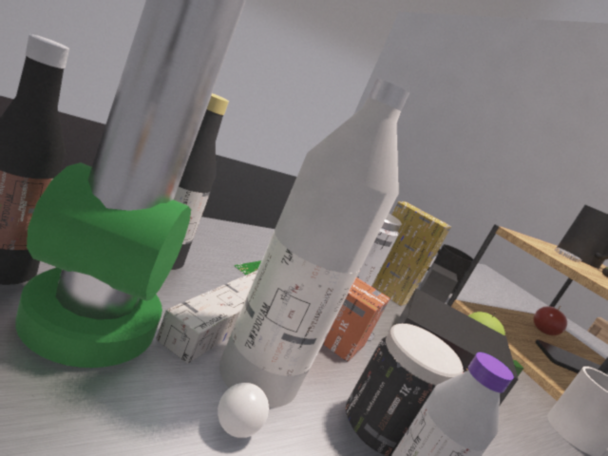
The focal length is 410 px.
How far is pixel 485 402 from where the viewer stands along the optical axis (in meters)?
0.315

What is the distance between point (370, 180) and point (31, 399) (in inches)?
11.97

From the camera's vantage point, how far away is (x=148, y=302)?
410 mm

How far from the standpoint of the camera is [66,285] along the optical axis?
0.351 metres

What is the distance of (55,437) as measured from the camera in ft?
0.946

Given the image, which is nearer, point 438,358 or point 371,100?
point 371,100

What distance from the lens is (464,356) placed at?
1.817 feet

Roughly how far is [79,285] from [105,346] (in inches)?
2.20

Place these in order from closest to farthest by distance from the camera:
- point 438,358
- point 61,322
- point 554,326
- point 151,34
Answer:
point 151,34 → point 61,322 → point 438,358 → point 554,326

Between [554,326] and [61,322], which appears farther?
[554,326]

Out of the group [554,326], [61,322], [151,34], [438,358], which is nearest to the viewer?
[151,34]

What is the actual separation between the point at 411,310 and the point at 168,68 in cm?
45.7

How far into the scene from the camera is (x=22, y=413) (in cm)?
29.4

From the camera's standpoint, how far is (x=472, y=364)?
32.6 centimetres

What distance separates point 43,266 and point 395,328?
38.4 centimetres

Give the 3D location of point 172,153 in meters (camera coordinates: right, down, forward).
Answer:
(-0.107, -0.061, 0.335)

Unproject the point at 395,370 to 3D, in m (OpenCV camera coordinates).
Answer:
(0.084, 0.131, 0.378)

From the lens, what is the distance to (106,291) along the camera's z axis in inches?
13.80

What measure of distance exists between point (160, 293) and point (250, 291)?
157 millimetres

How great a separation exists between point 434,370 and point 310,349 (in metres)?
0.113

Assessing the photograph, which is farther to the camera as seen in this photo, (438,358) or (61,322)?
(438,358)

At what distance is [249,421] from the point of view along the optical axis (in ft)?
1.088

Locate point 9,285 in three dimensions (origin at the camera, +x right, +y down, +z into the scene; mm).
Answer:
(-289, 56, 405)
